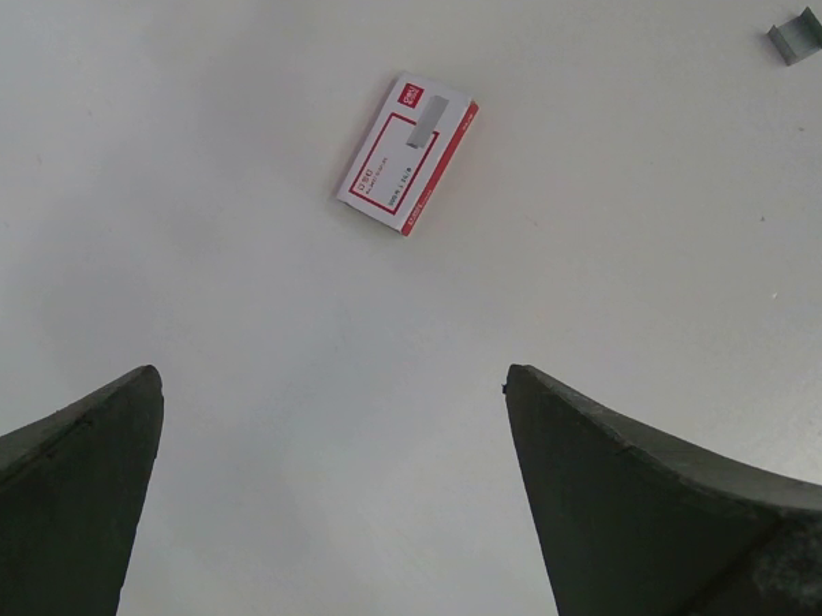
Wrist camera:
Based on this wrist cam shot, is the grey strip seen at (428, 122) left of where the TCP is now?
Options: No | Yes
No
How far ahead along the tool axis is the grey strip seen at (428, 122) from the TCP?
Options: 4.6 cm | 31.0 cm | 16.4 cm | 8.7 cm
16.4 cm
